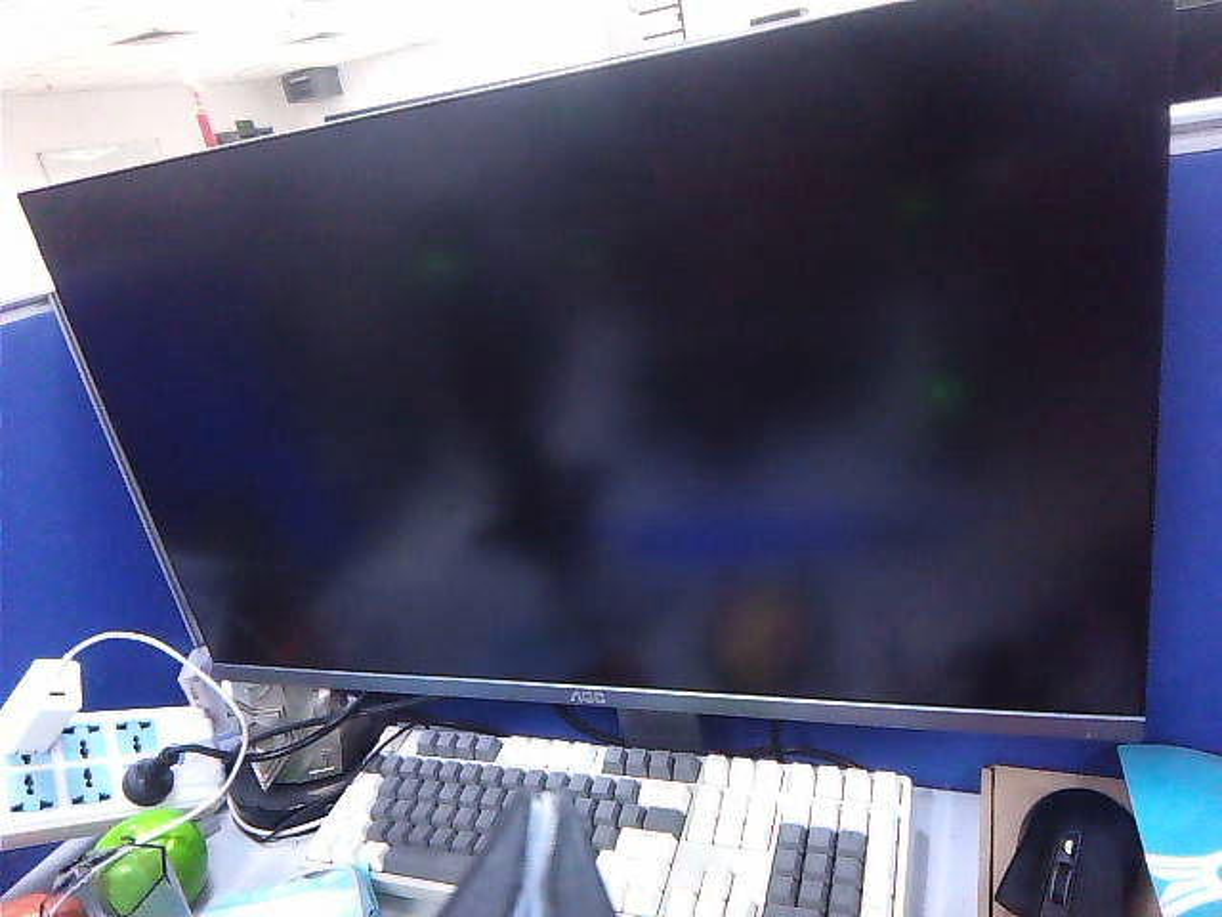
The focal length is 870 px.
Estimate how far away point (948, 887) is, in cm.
57.6
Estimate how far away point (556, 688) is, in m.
0.57
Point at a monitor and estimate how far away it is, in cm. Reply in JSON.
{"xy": [631, 383], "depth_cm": 45.0}
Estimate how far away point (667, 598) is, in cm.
50.9
